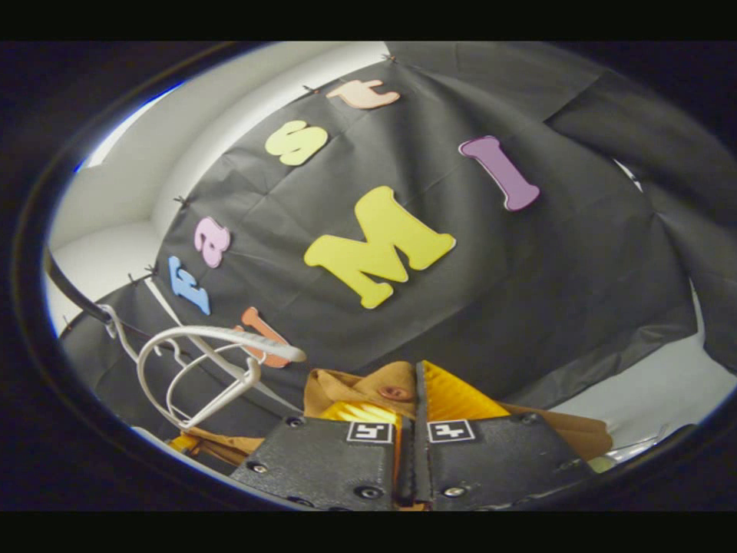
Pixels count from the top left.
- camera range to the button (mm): 98
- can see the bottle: no
